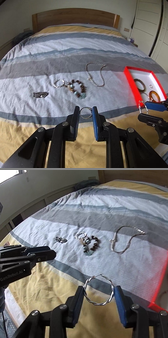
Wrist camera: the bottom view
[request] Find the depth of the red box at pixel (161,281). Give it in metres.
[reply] Around 0.145 m
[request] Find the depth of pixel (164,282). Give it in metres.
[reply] Around 0.166 m
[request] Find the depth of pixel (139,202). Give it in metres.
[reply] Around 0.538 m
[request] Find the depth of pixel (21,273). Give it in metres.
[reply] Around 0.098 m
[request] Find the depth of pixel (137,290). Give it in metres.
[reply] Around 0.174 m
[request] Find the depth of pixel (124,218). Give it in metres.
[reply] Around 0.379 m
